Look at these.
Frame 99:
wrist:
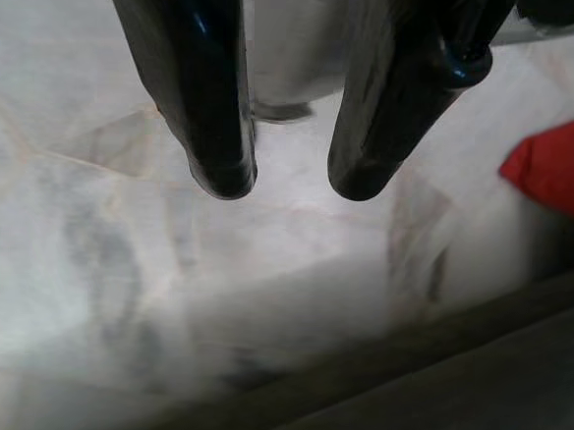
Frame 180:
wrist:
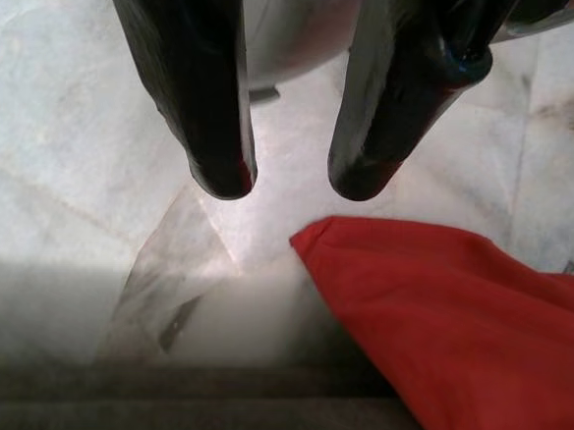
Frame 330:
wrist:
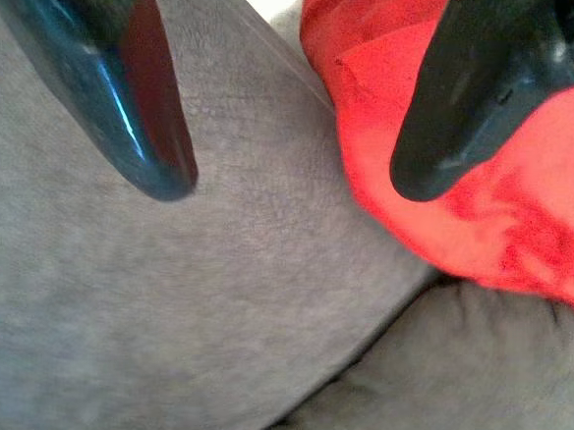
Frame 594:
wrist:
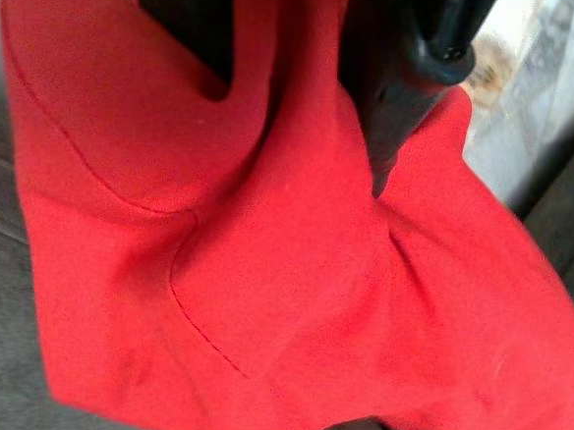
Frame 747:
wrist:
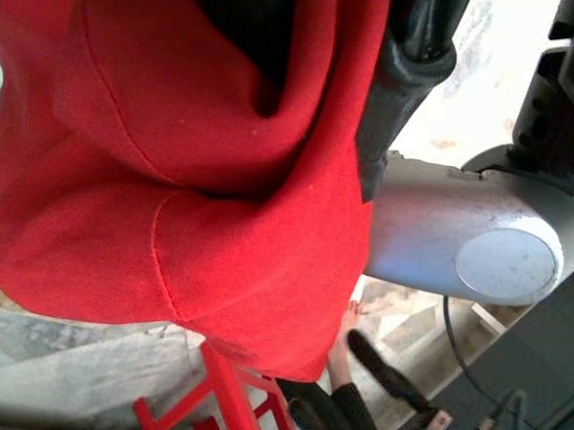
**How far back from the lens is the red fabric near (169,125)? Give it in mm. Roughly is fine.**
60 mm

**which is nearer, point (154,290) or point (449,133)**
point (154,290)

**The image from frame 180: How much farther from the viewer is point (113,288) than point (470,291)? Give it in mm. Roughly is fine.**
204 mm

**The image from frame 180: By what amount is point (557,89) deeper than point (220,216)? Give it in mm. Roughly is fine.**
164 mm

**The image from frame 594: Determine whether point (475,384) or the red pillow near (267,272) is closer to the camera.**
the red pillow near (267,272)

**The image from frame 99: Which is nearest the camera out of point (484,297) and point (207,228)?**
point (207,228)

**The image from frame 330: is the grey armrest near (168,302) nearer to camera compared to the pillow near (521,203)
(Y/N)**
N

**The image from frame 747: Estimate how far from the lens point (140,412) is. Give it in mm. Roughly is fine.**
1118 mm

